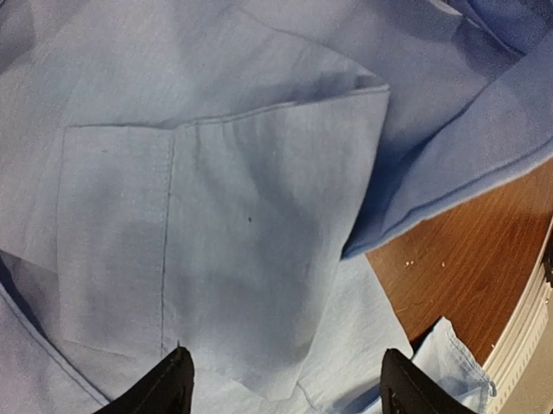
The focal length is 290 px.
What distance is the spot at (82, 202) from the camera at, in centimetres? The distance between the lens and the spot at (82, 202) is 11.8 cm.
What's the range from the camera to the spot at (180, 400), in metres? The spot at (180, 400) lies at roughly 0.080 m from the camera.
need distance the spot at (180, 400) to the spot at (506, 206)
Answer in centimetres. The real-world distance between the spot at (180, 400) and the spot at (506, 206) is approximately 33.8 cm.
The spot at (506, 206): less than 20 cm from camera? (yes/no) No.
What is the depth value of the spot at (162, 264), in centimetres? The estimated depth of the spot at (162, 264) from the camera is 12.9 cm.
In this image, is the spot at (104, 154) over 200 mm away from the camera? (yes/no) No.
